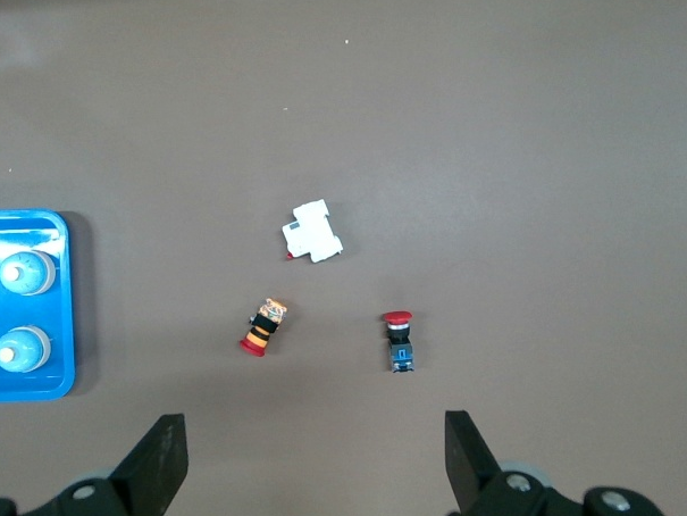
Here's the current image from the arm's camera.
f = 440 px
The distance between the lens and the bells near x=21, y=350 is 59.1 cm.
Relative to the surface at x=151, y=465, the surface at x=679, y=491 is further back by 50.1 cm.
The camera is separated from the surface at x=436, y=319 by 62.3 cm.
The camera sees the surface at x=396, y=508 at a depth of 62.9 cm.
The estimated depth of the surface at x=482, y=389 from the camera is 62.4 cm.
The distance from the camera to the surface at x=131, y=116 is 62.3 cm.
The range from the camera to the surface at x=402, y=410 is 62.6 cm.
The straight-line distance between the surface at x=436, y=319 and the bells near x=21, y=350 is 57.2 cm.
